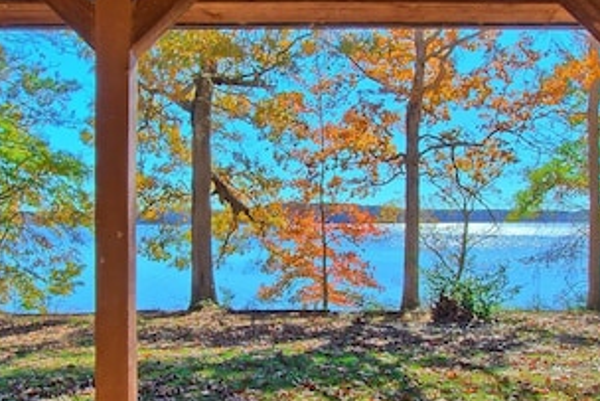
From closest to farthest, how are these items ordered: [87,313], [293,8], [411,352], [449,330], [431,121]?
[293,8]
[411,352]
[449,330]
[87,313]
[431,121]

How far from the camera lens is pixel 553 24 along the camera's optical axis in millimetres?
3639

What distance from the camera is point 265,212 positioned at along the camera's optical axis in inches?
437

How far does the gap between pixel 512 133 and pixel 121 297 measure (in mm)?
9048

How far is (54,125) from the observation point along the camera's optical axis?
1030cm

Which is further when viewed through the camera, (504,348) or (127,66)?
(504,348)

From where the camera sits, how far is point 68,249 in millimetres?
11719

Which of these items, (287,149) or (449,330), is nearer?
(449,330)

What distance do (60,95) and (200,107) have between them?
2.59 m

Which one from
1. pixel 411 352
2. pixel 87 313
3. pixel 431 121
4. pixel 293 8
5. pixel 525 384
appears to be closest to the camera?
pixel 293 8

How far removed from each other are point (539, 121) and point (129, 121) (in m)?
9.09

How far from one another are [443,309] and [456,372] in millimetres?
2422

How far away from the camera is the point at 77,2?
268 cm

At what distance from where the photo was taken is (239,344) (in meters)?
6.26

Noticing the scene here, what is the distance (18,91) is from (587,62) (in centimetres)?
913

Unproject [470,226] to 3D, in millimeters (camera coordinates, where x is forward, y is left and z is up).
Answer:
(11621, -3228, -495)

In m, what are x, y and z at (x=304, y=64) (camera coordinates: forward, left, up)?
(10.27, -0.07, 2.29)

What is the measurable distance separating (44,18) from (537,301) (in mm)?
9156

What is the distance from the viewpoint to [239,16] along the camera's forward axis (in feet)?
11.2

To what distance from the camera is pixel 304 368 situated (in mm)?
5319

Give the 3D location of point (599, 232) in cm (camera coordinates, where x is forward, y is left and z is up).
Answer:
(972, -471, -51)

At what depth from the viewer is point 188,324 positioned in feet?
24.6

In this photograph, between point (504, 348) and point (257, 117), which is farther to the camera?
point (257, 117)
